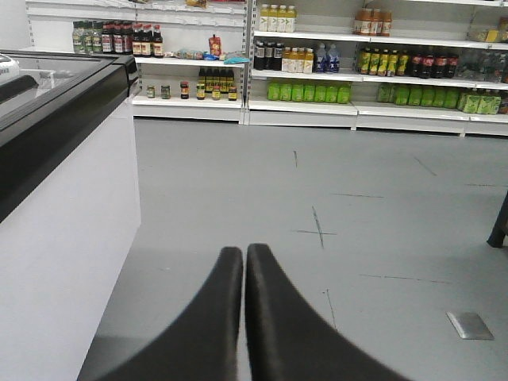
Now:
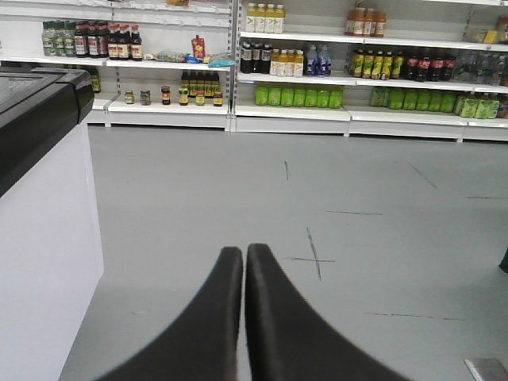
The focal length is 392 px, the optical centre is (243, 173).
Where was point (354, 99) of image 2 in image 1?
[361, 95]
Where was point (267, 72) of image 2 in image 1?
[279, 69]
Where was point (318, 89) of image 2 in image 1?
[327, 85]
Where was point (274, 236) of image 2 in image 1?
[282, 213]
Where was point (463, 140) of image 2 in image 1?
[466, 135]
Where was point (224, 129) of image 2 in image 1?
[238, 122]
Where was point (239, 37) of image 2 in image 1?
[253, 36]
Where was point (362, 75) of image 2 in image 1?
[368, 72]
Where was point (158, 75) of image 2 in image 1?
[177, 71]
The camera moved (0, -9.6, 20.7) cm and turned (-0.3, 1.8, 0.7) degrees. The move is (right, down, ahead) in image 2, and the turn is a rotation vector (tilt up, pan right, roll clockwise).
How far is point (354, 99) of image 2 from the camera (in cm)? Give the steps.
Same point in image 1: (361, 95)
Lens distortion: small
Without the rotation = (361, 95) rotated by (0.3, -1.8, -0.7) degrees = (347, 92)
Shift in x = 347 − 354 = -7 px, too small to triangulate
Estimated depth ≈ 338.4 cm
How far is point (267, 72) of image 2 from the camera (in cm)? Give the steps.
Same point in image 1: (279, 69)
Lens distortion: small
Without the rotation = (279, 69) rotated by (0.3, -1.8, -0.7) degrees = (265, 67)
Shift in y = 67 − 72 = -5 px, too small to triangulate
Estimated depth ≈ 304.7 cm
